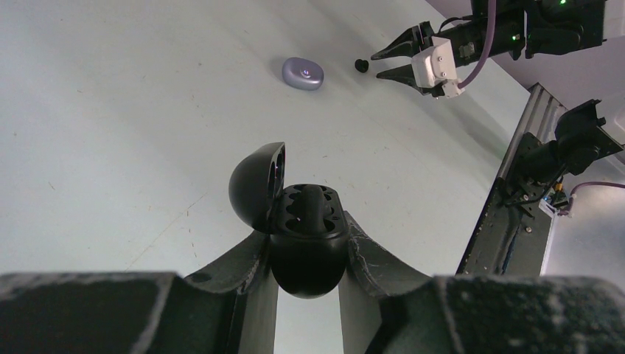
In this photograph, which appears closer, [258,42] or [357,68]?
[258,42]

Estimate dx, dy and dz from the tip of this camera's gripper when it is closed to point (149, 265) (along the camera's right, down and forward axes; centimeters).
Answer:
(-16.0, 6.7, 15.7)

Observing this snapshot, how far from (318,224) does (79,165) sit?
13.14 inches

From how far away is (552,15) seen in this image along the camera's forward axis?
0.38 m

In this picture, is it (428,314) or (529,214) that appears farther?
(529,214)

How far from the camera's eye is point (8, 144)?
0.31 metres

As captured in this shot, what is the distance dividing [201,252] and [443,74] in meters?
0.35

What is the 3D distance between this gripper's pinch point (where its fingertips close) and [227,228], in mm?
225

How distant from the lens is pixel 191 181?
0.36m

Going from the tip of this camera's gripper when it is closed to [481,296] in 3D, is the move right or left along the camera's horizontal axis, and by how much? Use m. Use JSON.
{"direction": "right", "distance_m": 0.018}

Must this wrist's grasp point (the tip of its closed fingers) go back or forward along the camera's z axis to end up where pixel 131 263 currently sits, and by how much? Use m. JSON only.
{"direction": "forward", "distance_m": 0.153}

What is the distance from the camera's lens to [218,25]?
476 millimetres

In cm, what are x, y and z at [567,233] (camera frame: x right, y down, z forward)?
(45.1, 10.0, 56.2)

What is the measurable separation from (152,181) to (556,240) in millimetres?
635

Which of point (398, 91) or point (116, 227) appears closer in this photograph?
point (116, 227)

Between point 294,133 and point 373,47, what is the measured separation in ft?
0.90

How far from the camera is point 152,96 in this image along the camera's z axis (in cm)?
38.6

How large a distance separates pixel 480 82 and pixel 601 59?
0.868 ft

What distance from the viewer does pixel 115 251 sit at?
30.1 cm

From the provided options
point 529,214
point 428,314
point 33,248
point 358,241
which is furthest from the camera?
point 529,214

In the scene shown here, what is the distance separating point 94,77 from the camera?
37.0 cm

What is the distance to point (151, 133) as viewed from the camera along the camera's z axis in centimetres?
36.5

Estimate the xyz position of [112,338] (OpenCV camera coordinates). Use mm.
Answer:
(-19, 15, 30)

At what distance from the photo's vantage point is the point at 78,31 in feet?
1.28

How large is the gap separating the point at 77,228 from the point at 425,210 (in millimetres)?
423

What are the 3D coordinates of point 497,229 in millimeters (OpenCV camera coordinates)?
(289, 83, 499)

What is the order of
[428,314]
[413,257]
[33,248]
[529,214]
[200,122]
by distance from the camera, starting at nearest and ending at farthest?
[428,314] < [33,248] < [200,122] < [413,257] < [529,214]
